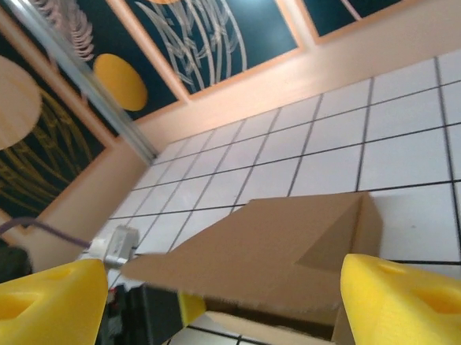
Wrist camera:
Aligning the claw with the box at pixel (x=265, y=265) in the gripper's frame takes 35mm to the right and 100mm down.
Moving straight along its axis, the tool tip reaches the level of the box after 102mm.
